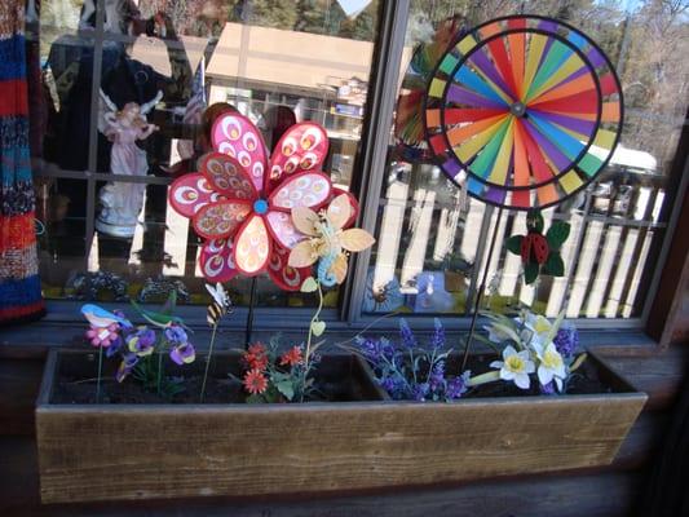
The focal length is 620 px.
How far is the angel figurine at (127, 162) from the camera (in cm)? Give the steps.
Endpoints: (131, 101), (123, 238)
Physical size ~ 31.1 cm
Size in the image = sqrt((131 - 123)**2 + (238 - 101)**2) = 137 px
Depth = focal length * physical size / size in the image = 620 * 31.1 / 137 = 140.7 cm
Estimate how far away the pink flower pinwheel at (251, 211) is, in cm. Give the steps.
Endpoints: (227, 112), (227, 280)
Physical size ~ 29.6 cm
Size in the image = 280 - 112 = 168 px
Depth = focal length * physical size / size in the image = 620 * 29.6 / 168 = 109.2 cm
